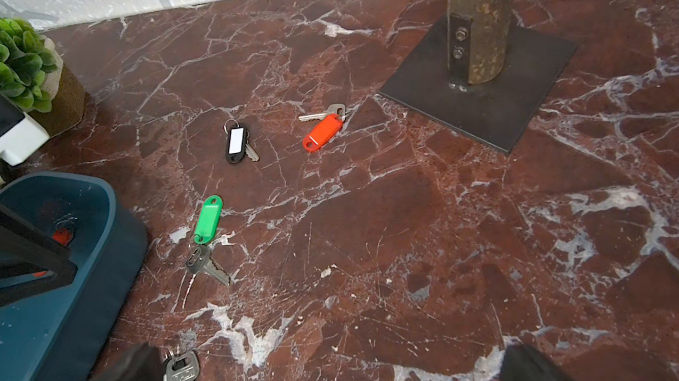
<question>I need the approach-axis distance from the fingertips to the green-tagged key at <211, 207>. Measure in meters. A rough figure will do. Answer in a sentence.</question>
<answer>Ignoring sideways offset, the green-tagged key at <211, 207> is ahead of the fingertips along the gripper's axis by 0.24m.</answer>
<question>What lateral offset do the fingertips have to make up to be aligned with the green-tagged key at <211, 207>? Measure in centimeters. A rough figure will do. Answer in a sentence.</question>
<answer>Lining my fingers up with the green-tagged key at <211, 207> takes a sideways move of 12cm left.</answer>
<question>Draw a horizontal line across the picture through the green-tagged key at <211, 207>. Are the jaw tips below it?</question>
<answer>Yes.</answer>
